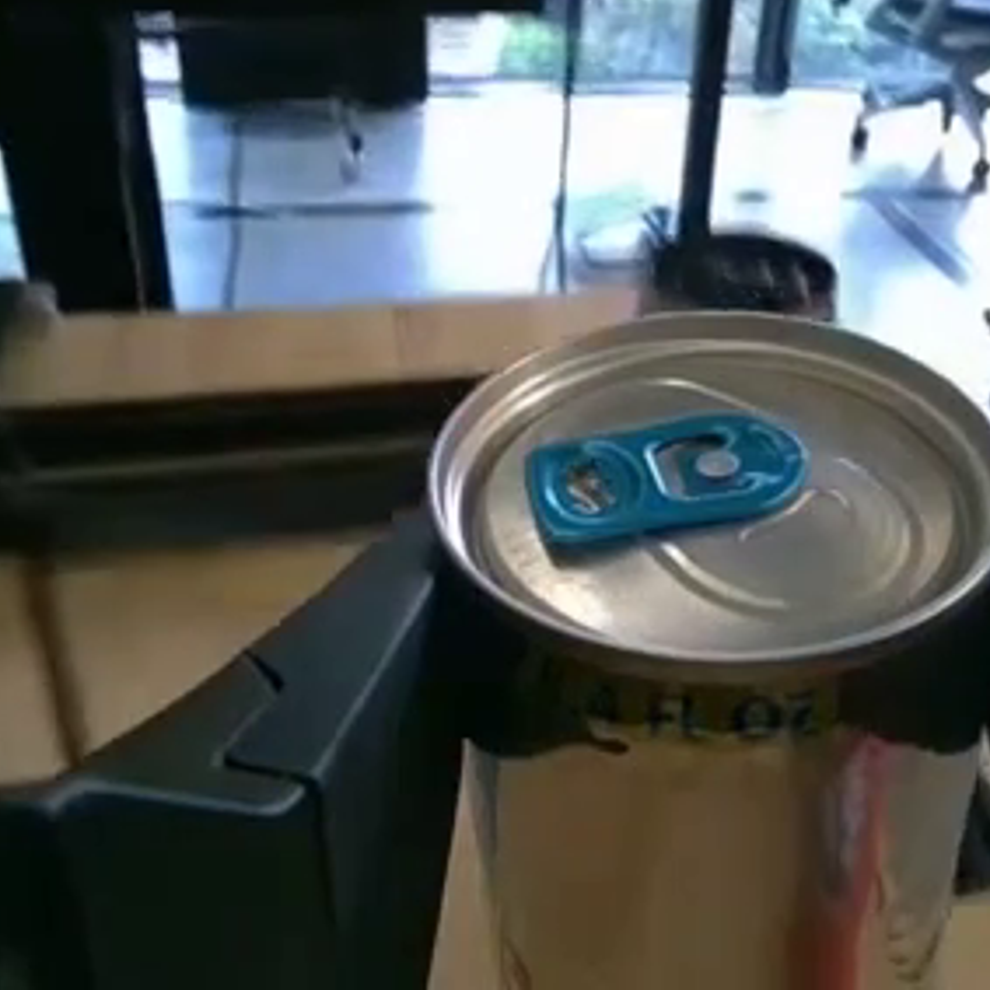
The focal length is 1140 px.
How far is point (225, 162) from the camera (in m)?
2.941
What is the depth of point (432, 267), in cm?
252.1
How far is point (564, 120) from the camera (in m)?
3.176
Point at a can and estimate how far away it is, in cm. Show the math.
Location: (729, 722)
Edges: (470, 650), (974, 650)
Apparent size = 974 - 470 = 504 px
Physical size ~ 4.0 cm
Depth = focal length * physical size / apparent size = 1140 * 4.0 / 504 = 9.0 cm
